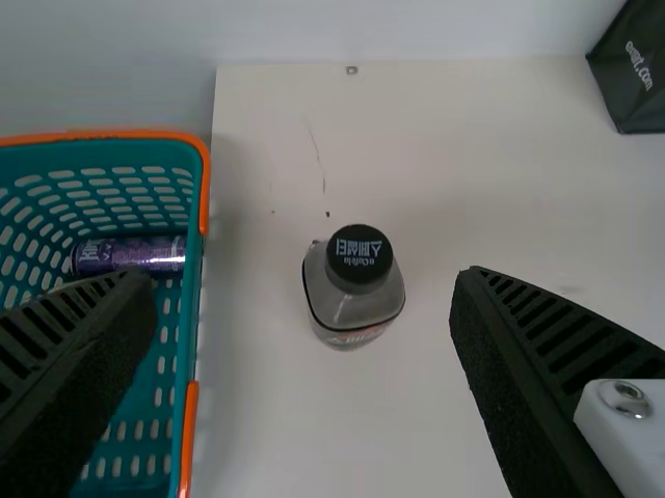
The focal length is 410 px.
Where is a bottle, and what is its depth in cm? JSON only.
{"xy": [351, 277], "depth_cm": 22.6}
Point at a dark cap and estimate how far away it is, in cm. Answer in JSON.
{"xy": [358, 251], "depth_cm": 23.2}
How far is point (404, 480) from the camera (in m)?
0.331
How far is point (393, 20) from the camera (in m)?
0.468
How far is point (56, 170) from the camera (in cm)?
44.3
